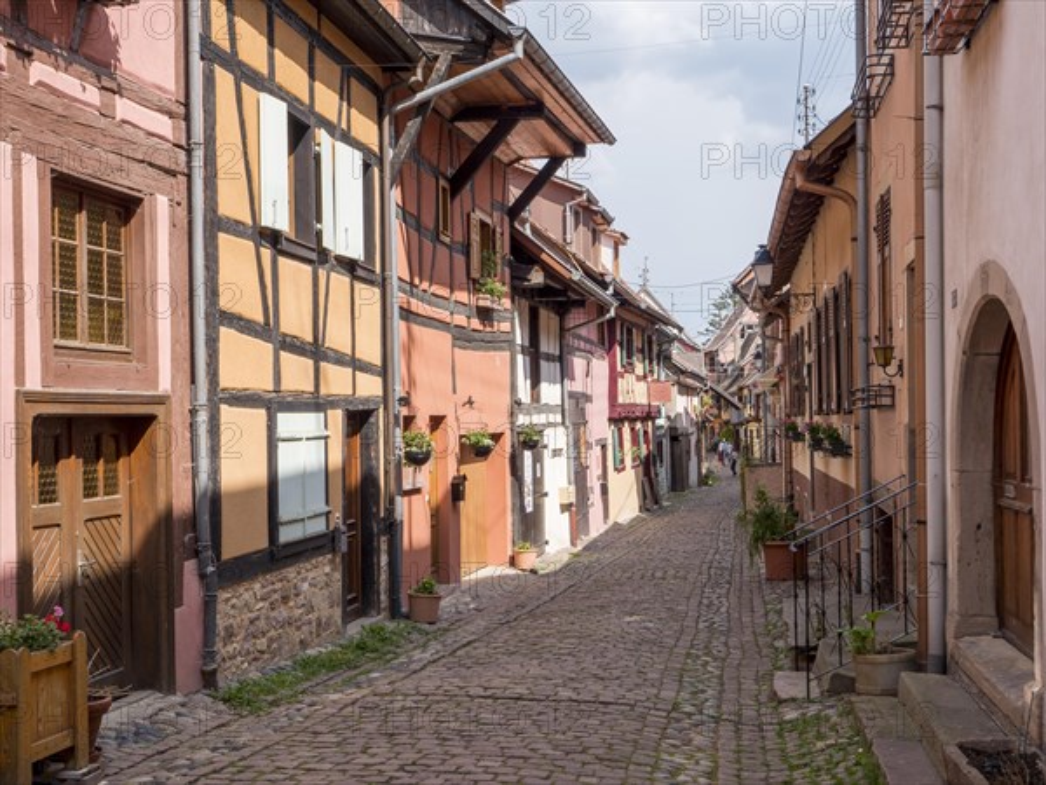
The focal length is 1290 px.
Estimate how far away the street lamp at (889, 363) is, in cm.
1071.1
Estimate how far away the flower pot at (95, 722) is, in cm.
662.9
